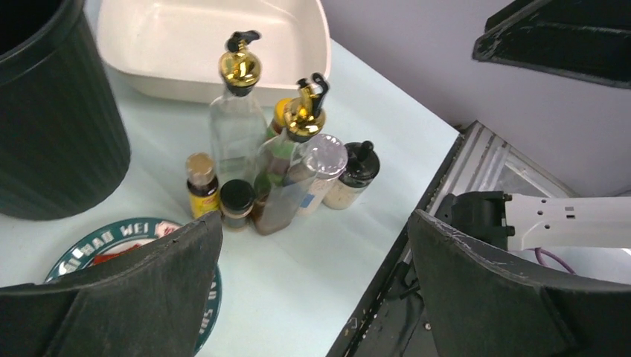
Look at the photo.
What forward advance puts the fingertips level with the gold pourer at (x=239, y=69)? (in centimeters)
=> Roughly 15.8 cm ahead of the tips.
What forward advance puts the fingertips level with the shorter gold-pourer bottle at (x=286, y=171)? (in centimeters)
=> Roughly 13.5 cm ahead of the tips.
What forward advance puts the fingertips level with the small brown-capped bottle at (x=200, y=187)? (in centimeters)
=> Roughly 14.3 cm ahead of the tips.
What forward advance puts the fingertips level with the green-rimmed round plate at (x=97, y=246)? (in centimeters)
=> Roughly 11.2 cm ahead of the tips.
What forward advance puts the fingertips level with the black-topped shaker at (x=359, y=169)? (in centimeters)
=> Roughly 20.5 cm ahead of the tips.
